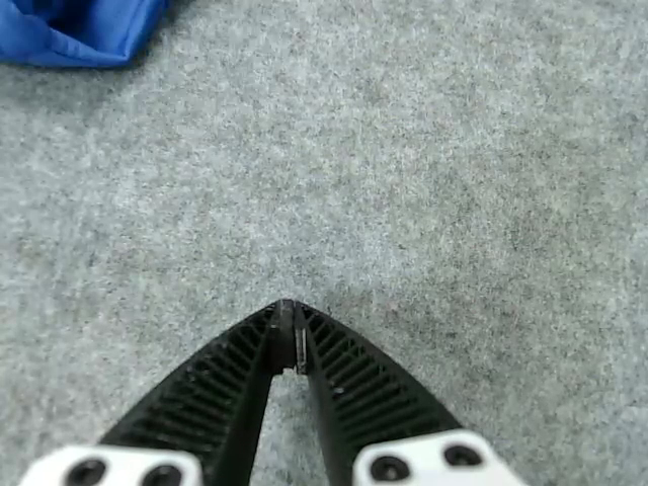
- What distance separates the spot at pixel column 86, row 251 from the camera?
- 157 millimetres
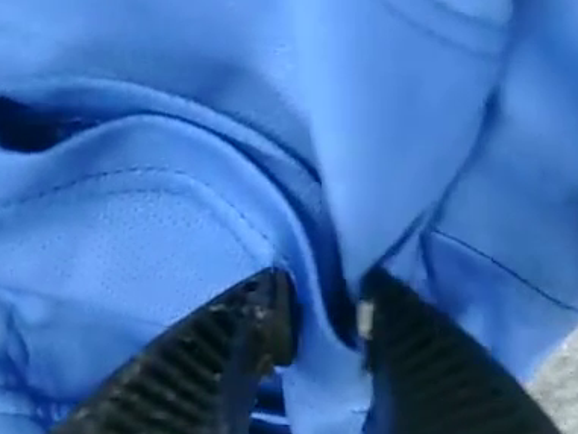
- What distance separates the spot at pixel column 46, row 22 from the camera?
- 119 millimetres
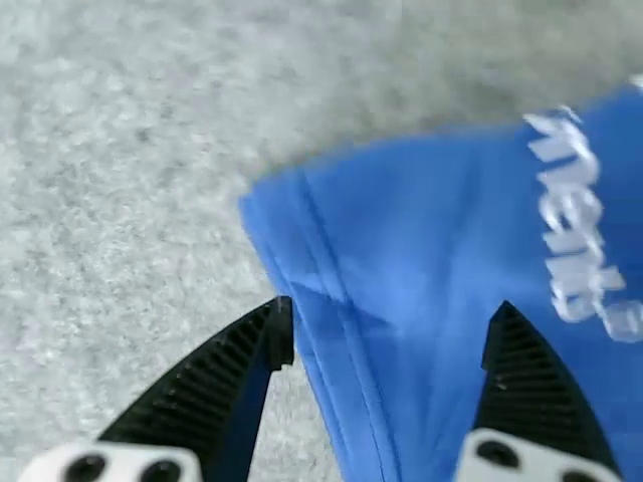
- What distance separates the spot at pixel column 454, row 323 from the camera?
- 145 millimetres
